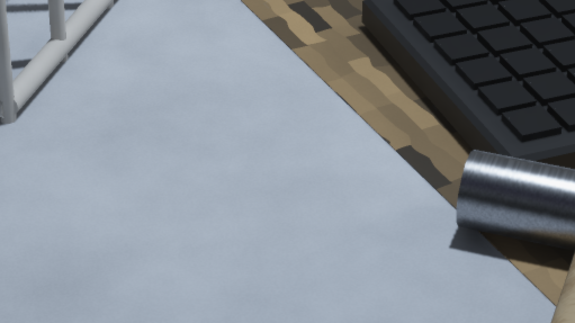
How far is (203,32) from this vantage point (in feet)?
2.251

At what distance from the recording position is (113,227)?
572 mm

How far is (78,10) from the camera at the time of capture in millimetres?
678

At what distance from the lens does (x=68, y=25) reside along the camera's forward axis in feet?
2.191

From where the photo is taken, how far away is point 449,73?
2.073ft
